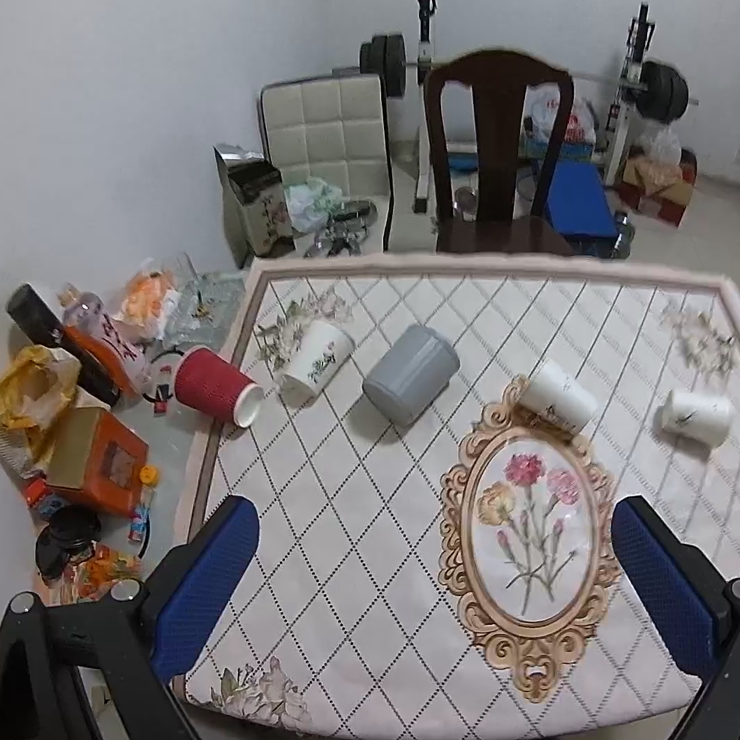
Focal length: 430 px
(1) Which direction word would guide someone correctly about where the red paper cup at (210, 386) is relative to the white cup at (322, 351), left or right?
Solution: left
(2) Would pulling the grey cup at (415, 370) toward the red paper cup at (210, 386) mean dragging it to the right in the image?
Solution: no
